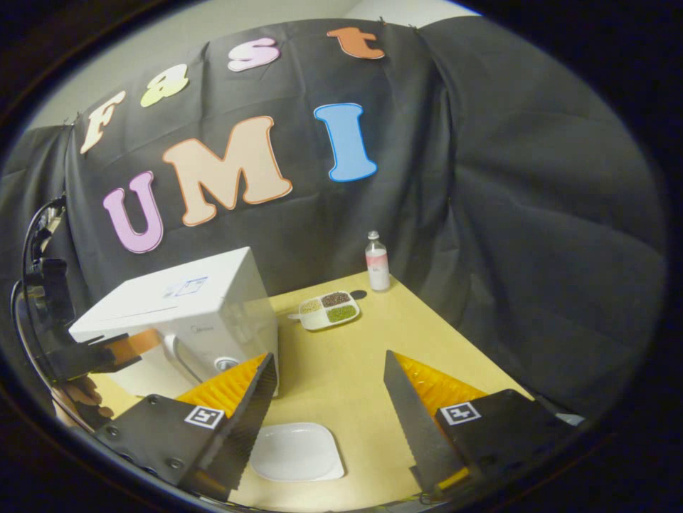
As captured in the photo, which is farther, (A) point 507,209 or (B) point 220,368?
(A) point 507,209

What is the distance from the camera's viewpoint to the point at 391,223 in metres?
0.74

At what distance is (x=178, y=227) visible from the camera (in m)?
0.59

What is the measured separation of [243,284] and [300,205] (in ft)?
1.25

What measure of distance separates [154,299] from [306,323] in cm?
37.2

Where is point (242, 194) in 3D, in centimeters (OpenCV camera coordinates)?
(-29.0, -21.3, 60.8)

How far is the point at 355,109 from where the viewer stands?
1.901 feet

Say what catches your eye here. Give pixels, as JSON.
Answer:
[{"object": "white plate", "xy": [297, 452]}]

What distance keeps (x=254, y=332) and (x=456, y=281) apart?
0.80 m

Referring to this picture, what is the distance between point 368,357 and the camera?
41.3 centimetres

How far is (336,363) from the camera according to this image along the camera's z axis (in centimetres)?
41.1

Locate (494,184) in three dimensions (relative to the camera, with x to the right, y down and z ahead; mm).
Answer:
(487, -260, 566)

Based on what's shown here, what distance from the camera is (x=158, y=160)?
1.583 ft

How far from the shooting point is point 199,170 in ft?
1.78

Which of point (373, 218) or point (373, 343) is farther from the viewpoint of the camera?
point (373, 218)

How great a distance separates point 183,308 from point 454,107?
3.261ft

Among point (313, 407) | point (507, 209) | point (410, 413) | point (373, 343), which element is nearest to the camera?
point (410, 413)

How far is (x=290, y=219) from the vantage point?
67.5cm
